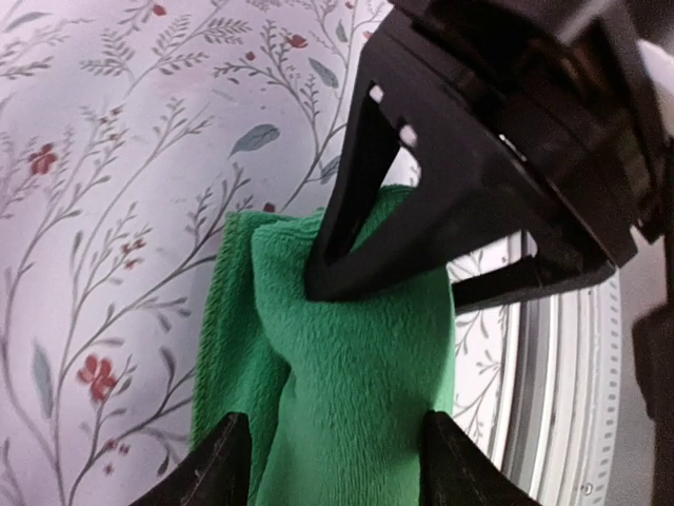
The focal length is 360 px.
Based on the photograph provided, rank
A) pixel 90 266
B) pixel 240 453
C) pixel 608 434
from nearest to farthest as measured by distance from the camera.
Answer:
pixel 240 453 → pixel 90 266 → pixel 608 434

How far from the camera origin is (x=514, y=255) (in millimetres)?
203

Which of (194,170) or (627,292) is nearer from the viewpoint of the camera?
(194,170)

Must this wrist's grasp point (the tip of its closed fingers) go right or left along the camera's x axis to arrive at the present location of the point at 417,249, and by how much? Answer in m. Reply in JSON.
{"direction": "right", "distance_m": 0.017}

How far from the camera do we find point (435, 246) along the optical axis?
73 mm

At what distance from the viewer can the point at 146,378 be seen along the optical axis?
4.27 inches

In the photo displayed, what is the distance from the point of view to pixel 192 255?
12.7cm

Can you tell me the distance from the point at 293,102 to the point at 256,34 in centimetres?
5.0

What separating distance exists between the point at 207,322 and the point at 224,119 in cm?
8.8

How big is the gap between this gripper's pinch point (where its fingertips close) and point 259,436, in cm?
3.4

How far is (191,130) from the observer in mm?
140

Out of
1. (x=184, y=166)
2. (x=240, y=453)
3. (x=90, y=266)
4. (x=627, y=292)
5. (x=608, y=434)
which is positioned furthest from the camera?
(x=627, y=292)

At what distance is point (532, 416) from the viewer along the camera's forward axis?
181 millimetres

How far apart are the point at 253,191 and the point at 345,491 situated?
11.5 centimetres

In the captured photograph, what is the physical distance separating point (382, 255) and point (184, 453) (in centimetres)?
9.9

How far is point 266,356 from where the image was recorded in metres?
0.12

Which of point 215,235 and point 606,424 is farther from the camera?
point 606,424

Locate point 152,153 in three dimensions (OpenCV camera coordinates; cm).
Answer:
(-7.4, -3.8, 13.0)

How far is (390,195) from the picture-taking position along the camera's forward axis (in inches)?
4.10

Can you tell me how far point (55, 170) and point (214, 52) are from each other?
0.10 metres

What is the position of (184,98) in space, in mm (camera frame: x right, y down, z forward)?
(-67, -67, 142)

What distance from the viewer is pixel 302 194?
0.503 ft

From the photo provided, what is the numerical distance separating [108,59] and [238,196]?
0.10 meters

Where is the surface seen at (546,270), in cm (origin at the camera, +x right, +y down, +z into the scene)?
(5.9, 0.6, 8.7)

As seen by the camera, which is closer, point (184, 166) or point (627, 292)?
point (184, 166)

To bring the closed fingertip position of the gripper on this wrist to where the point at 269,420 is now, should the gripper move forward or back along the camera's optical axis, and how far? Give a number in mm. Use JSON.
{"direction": "forward", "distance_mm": 19}

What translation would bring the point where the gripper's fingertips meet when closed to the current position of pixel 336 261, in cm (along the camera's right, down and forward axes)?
(0.0, -4.8, 0.6)
